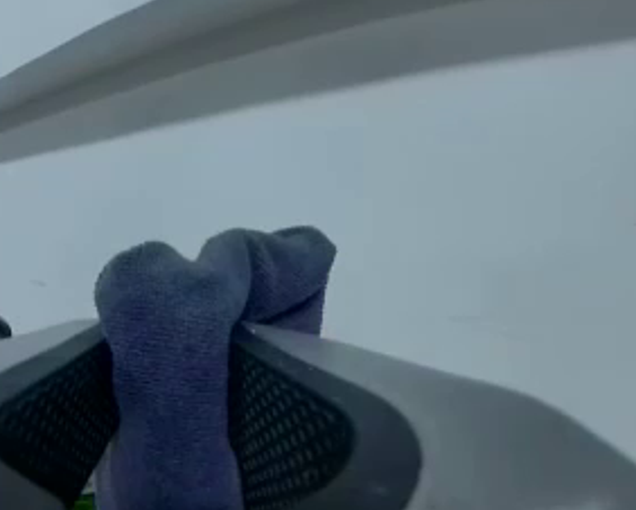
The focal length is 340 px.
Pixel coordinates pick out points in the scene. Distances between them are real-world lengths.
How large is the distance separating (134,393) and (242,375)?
3.2cm

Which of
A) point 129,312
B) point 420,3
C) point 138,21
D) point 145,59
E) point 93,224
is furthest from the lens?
point 93,224

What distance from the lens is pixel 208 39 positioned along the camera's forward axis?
1.644ft

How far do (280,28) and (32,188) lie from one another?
72.6cm

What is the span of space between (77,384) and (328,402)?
0.203 feet

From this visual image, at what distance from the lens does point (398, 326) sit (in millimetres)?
556

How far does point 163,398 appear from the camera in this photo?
0.09 meters

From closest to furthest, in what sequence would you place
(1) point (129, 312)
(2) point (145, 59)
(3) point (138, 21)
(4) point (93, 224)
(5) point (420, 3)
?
(1) point (129, 312)
(3) point (138, 21)
(5) point (420, 3)
(2) point (145, 59)
(4) point (93, 224)

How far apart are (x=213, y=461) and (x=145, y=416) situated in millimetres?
30

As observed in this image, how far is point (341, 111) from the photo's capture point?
503 millimetres

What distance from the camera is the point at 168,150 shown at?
1.838 ft

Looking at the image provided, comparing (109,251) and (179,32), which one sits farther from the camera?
(109,251)

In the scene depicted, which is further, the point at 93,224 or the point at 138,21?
the point at 93,224

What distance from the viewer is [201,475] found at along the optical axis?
0.11 meters

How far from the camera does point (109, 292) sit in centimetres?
8.1

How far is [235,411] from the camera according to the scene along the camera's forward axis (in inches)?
4.31

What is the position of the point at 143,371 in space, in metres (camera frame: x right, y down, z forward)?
(-0.045, 0.035, 0.088)

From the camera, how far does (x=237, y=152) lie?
21.26 inches

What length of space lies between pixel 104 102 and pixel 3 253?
0.60 metres

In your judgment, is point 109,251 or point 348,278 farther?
point 109,251

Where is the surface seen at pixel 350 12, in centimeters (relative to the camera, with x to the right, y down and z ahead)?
(7.7, -36.2, 46.4)

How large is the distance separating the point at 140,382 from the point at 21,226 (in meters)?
0.93

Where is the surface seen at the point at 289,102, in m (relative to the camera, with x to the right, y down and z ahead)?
(-0.034, -0.236, 0.510)
